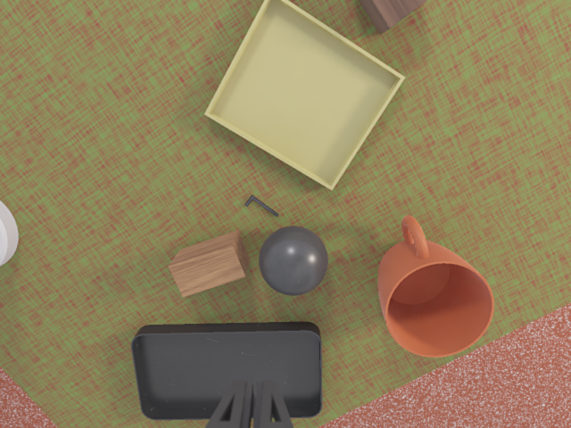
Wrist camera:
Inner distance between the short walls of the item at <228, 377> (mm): 201 millimeters
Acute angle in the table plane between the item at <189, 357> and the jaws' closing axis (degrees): 2°
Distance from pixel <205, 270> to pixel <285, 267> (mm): 81 millimeters
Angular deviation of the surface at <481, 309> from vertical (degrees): 2°
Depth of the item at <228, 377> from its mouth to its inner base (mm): 17 millimeters
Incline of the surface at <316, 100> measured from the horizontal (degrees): 0°
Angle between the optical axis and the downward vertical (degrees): 16°
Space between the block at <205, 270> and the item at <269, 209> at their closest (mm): 27 millimeters
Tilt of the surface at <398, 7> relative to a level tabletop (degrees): 0°
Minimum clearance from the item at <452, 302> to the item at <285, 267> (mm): 51 millimeters
